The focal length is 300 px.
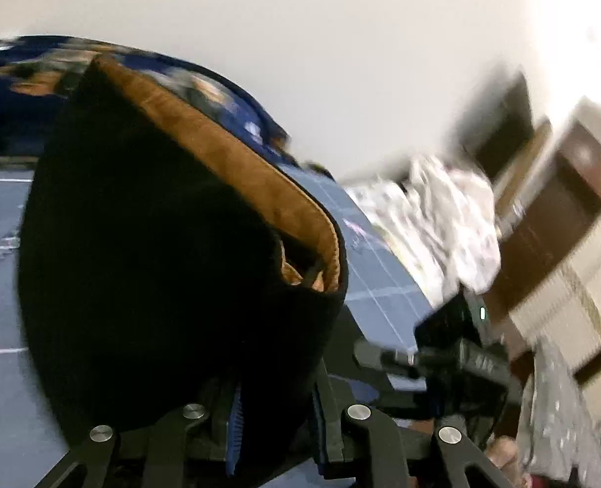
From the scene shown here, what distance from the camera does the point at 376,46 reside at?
27.66 inches

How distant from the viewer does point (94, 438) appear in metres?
0.05

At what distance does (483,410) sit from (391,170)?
1127 mm

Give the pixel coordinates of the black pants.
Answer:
(155,276)

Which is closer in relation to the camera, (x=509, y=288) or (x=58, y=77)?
(x=58, y=77)

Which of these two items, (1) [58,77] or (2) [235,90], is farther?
(2) [235,90]

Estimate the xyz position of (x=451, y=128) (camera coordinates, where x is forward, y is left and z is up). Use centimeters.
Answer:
(119.4, -69.0, 53.8)

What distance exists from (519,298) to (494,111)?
2.97m

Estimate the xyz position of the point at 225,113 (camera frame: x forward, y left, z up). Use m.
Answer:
(0.499, 0.128, 0.236)

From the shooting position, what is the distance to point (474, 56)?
35.10 inches

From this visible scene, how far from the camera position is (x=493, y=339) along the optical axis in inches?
9.33

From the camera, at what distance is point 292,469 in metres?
0.22

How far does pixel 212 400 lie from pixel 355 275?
0.49 meters

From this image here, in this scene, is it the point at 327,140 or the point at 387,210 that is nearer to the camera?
the point at 327,140

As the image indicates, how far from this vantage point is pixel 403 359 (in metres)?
0.21

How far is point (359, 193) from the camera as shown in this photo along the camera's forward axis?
109.1 centimetres

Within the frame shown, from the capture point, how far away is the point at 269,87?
658 millimetres

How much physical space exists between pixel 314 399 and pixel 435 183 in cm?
122.3
